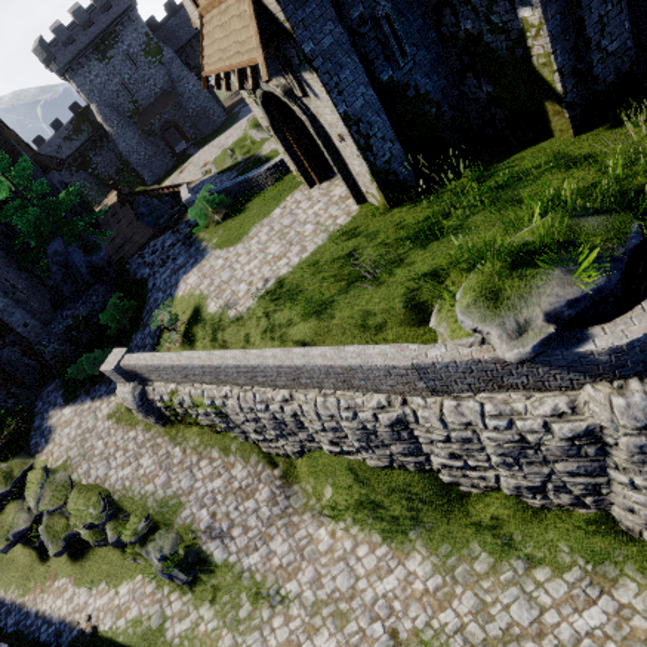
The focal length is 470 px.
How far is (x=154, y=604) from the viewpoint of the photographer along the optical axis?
13.5m

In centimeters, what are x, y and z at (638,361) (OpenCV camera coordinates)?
(458, 59, 762)

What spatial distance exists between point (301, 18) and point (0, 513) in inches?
820

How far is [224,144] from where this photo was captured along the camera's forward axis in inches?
1824

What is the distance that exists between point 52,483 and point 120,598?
5.33 m

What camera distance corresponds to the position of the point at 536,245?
310 inches

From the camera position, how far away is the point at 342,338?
11143mm

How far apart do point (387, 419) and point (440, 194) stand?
5.66 meters

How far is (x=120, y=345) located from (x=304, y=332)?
1188 centimetres

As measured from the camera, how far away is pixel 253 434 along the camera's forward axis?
1403 cm

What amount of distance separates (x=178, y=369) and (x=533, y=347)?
9.98 meters

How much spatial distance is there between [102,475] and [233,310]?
8.37m

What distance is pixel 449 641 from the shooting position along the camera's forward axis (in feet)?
32.0

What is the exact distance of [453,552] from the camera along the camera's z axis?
1076 centimetres

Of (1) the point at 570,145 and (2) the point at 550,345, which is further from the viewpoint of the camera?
(1) the point at 570,145

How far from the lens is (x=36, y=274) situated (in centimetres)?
2300

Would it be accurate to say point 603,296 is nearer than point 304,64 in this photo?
Yes

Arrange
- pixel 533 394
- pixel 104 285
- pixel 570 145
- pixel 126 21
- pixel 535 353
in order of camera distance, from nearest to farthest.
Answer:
pixel 535 353 < pixel 533 394 < pixel 570 145 < pixel 104 285 < pixel 126 21

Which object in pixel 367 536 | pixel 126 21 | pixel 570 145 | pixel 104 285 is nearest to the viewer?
pixel 570 145

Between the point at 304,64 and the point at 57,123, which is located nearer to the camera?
the point at 304,64

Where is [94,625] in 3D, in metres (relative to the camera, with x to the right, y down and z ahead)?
(-7.35, 9.69, 13.94)

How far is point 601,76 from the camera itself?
10410 mm

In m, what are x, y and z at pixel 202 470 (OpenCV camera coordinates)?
(-4.10, 4.92, 15.26)
